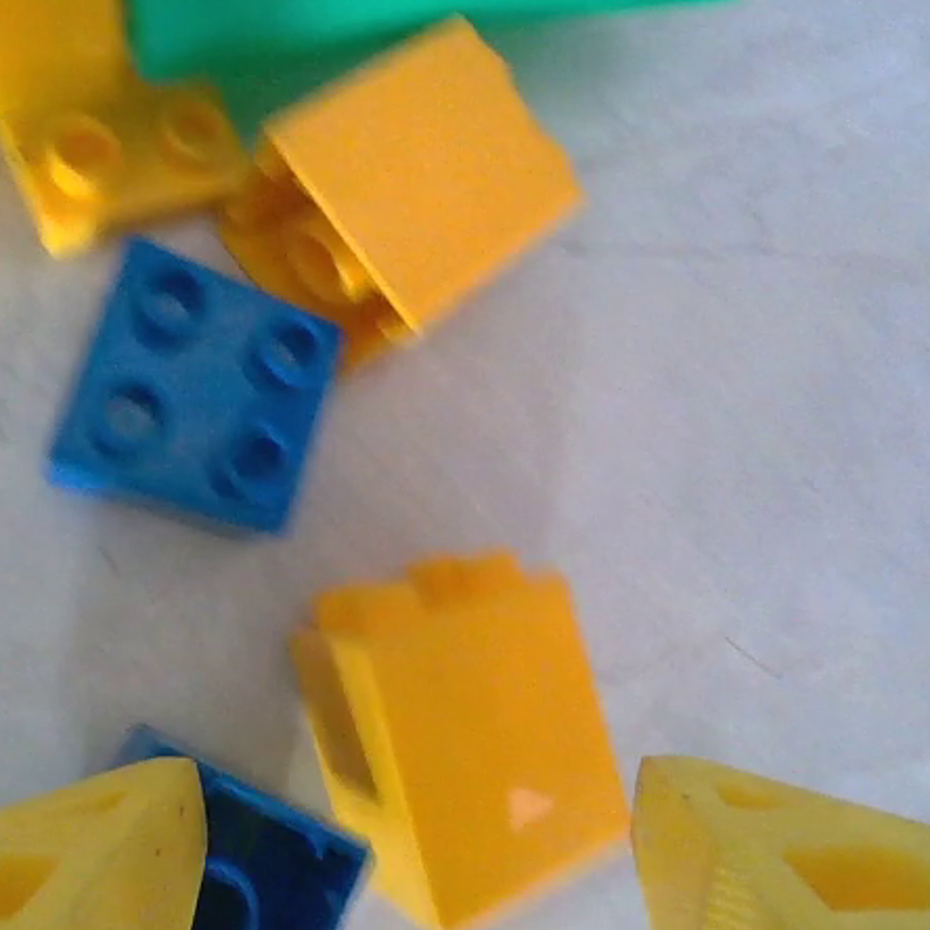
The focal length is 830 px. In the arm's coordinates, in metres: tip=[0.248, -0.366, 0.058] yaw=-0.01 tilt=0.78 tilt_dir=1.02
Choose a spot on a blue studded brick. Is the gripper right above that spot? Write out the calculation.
Blue studded brick: pixel (197, 386)
Spot straight below the gripper: (374, 786)
Error right in the image ≈ -0.023 m
Error up in the image ≈ 0.051 m
Image right, in the arm's axes = (cos(yaw), sin(yaw)) = (cos(-0.01), sin(-0.01)) = (1.000, -0.010)
Image up, in the arm's axes = (-sin(yaw), cos(yaw)) = (0.010, 1.000)
Move = error right * image right + error up * image up = -0.023 * (1.000, -0.010) + 0.051 * (0.010, 1.000) = (-0.022, 0.051) m
Goal = tip + move = (0.248, -0.366) + (-0.022, 0.051) = (0.226, -0.315) m
Length of the move = sqrt((-0.022)^2 + 0.051^2) = 0.056 m
Lined up (within 0.02 m)? 0.056 >= 0.02, so no
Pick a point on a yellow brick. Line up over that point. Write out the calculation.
Yellow brick: pixel (466, 742)
Spot straight below the gripper: (374, 786)
Error right in the image ≈ 0.011 m
Error up in the image ≈ 0.005 m
Image right, in the arm's axes = (cos(yaw), sin(yaw)) = (cos(-0.01), sin(-0.01)) = (1.000, -0.010)
Image up, in the arm's axes = (-sin(yaw), cos(yaw)) = (0.010, 1.000)
Move = error right * image right + error up * image up = 0.011 * (1.000, -0.010) + 0.005 * (0.010, 1.000) = (0.011, 0.005) m
Goal = tip + move = (0.248, -0.366) + (0.011, 0.005) = (0.259, -0.361) m
Length of the move = sqrt(0.011^2 + 0.005^2) = 0.012 m
Already lined up (within 0.02 m)? 0.012 < 0.02, so yes
